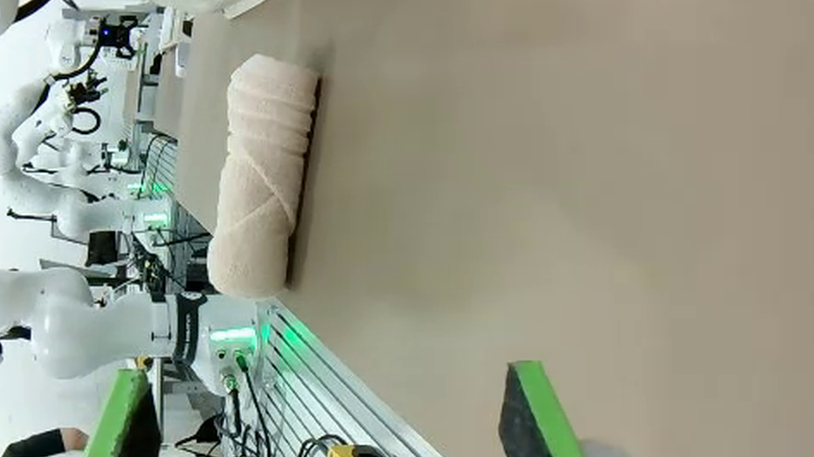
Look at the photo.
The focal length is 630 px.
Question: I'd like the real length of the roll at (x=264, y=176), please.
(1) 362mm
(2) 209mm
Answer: (2)

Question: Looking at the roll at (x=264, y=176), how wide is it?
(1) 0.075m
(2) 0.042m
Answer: (1)

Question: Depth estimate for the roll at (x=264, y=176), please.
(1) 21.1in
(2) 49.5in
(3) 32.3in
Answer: (1)

